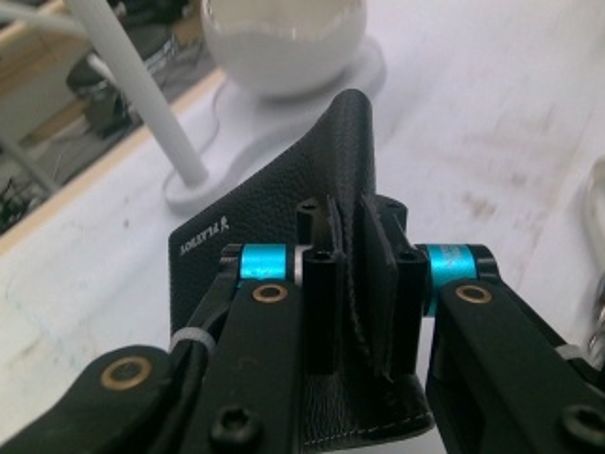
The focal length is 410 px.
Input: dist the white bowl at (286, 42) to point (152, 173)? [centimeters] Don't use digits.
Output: seventeen centimetres
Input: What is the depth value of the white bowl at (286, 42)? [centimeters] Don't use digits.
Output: thirty centimetres
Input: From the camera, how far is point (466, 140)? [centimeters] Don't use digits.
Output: twenty-eight centimetres
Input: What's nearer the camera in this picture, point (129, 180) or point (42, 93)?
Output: point (129, 180)
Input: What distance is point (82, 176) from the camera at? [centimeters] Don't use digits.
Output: forty-two centimetres
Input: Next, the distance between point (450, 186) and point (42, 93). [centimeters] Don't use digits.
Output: one hundred seventy-one centimetres
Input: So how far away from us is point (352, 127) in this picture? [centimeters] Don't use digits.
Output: fourteen centimetres
